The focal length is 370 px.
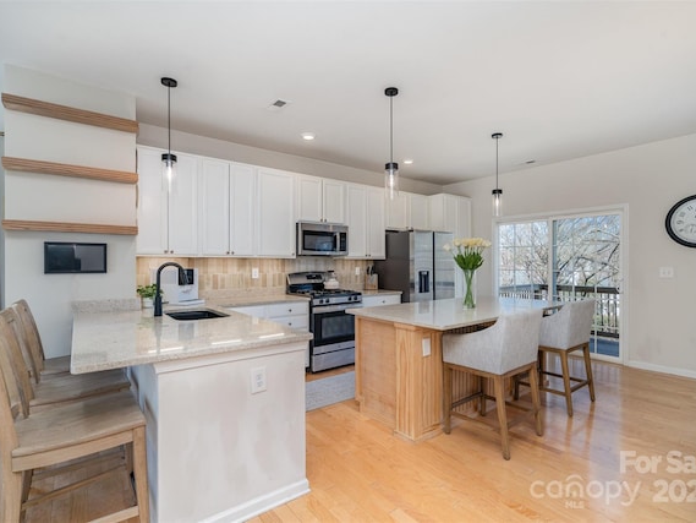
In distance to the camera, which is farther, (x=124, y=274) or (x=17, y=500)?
(x=124, y=274)

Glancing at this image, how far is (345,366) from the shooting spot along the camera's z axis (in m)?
4.41

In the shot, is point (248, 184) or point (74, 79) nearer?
point (74, 79)

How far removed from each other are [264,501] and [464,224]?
4.98m

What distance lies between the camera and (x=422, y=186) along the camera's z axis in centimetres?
623

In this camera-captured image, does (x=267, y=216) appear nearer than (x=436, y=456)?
No

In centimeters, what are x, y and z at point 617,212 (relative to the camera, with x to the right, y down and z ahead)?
(335, -61, 449)

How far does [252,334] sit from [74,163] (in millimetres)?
2151

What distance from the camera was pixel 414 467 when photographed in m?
2.27

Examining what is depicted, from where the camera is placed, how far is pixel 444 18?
6.73 ft

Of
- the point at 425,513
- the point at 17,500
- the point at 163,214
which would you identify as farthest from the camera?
the point at 163,214

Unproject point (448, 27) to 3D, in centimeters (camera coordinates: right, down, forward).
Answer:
(59, -137, 213)

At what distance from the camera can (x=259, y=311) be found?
380cm

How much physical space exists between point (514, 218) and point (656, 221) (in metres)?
1.68

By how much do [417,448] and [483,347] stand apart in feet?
2.71

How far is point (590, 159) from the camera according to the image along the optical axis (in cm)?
467

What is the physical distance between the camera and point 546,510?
186 cm

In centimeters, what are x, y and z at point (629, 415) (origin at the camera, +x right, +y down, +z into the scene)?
(231, 126, 296)

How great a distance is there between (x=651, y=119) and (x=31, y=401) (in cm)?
521

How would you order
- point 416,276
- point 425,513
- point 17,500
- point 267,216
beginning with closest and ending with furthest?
point 17,500 < point 425,513 < point 267,216 < point 416,276

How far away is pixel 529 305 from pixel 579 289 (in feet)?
6.65

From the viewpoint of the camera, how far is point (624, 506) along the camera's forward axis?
1881 mm

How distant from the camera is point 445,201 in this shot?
5.63 metres
